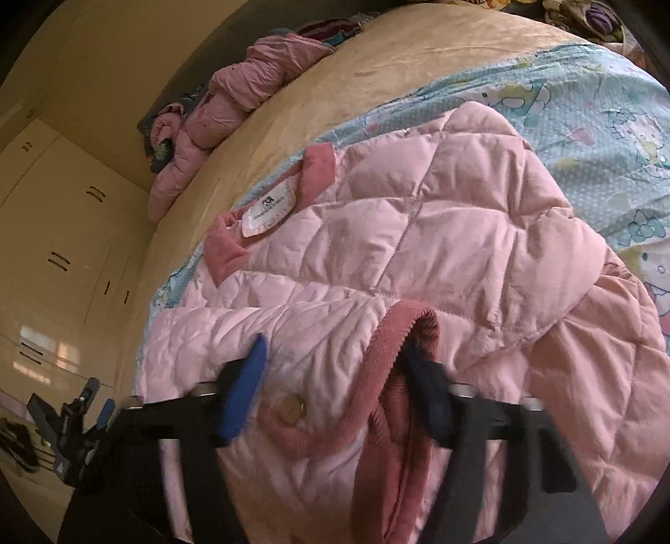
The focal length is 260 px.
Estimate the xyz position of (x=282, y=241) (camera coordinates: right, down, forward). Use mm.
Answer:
(-45, -29, 223)

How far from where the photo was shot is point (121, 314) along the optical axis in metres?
1.601

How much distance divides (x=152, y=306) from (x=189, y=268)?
281 mm

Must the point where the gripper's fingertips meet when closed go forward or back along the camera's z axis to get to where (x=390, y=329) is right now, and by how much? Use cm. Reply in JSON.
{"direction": "back", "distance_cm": 3.7}

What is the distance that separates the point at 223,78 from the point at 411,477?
4.350ft

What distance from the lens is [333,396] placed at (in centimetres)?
9.0

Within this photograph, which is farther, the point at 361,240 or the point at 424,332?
the point at 361,240

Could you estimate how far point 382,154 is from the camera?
0.195m

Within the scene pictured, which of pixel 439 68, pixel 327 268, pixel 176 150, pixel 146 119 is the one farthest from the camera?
pixel 146 119

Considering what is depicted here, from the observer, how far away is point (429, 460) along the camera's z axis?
7.9 cm

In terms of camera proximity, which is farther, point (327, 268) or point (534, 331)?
point (327, 268)

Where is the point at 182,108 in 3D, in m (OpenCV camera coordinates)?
(-0.875, -0.965, 1.061)

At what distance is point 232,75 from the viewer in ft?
2.665

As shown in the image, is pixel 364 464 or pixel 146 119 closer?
pixel 364 464

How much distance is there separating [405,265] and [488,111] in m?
0.158

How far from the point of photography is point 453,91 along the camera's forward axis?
24.7 centimetres

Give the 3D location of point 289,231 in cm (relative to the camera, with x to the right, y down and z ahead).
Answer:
(-3.9, -3.9, 22.3)

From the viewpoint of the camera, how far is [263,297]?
204mm

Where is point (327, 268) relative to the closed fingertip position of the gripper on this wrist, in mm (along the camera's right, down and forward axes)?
(-6, -41, 56)

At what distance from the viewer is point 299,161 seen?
341 mm

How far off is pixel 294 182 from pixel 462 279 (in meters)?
0.263

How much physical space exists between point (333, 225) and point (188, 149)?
132.4 cm

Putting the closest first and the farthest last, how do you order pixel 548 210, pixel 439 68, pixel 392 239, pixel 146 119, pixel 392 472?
pixel 392 472, pixel 548 210, pixel 392 239, pixel 439 68, pixel 146 119

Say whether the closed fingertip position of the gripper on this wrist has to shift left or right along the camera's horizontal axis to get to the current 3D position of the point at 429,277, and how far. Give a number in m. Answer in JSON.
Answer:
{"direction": "right", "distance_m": 0.052}

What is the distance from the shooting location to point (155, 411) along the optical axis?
0.194 feet

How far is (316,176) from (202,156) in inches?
47.56

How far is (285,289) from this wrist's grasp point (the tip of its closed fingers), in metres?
0.083
